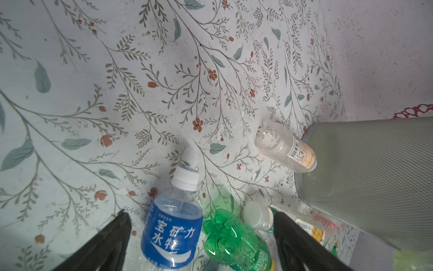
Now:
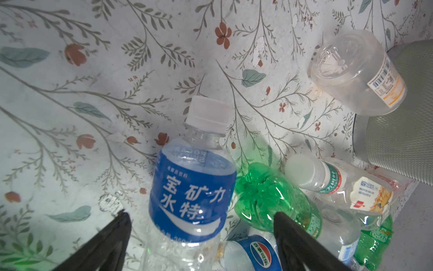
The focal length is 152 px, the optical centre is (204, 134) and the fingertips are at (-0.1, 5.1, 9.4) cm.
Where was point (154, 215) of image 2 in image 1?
[145, 249]
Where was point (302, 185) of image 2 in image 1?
[254, 226]
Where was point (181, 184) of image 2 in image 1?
[167, 225]
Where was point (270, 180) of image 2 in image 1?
[228, 223]
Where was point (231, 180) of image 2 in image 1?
[199, 222]
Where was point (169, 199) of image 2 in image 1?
[159, 236]
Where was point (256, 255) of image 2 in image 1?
out of view
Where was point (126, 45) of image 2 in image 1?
[137, 133]
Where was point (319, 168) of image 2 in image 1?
[265, 213]
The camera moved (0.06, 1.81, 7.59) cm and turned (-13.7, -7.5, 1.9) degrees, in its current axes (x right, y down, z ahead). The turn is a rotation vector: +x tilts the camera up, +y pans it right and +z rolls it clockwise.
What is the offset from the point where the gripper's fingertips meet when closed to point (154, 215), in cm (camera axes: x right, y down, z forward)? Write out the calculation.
Same point in image 1: (145, 249)
Lens distortion: small
With the camera's turn undone = (145, 249) rotated by (13.7, 7.5, -1.9) degrees = (176, 198)
Disparity in x = 176 − 154 = 22 px
Pixels from centre = 176 − 204 = -28 px
Depth = (focal length × move right − pixels from centre × move ahead) ÷ disparity = (152 × 0.06 − (-28) × 7.59) ÷ 22 = (9.12 − (-212.52)) ÷ 22 = 221.64 ÷ 22 = 10.1 cm
Right of the camera ≈ -3.3 cm
Down from the camera ≈ 5.0 cm
From the fingertips = (right, down, depth) − fingertips = (-3.3, 5.0, 10.1) − (-0.1, 5.1, 9.4) = (-3.2, -0.1, 0.7) cm
If I closed now, would that point be between the fingertips? maybe
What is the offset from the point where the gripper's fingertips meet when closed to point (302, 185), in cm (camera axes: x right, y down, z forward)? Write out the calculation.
Same point in image 1: (254, 226)
Lens distortion: small
With the camera's turn undone = (254, 226) rotated by (13.7, 7.5, -1.9) degrees = (273, 183)
Disparity in x = 273 − 302 = -29 px
Pixels from centre = 273 − 204 = 69 px
Depth = (focal length × move right − pixels from centre × move ahead) ÷ disparity = (152 × 0.06 − 69 × 7.59) ÷ (-29) = (9.12 − 523.71) ÷ (-29) = -514.59 ÷ (-29) = 17.7 cm
Right of the camera ≈ 11.6 cm
Down from the camera ≈ 5.6 cm
From the fingertips = (right, down, depth) − fingertips = (11.6, 5.6, 17.7) − (-0.1, 5.1, 9.4) = (11.7, 0.5, 8.3) cm
If I closed now, would that point be between the fingertips? no
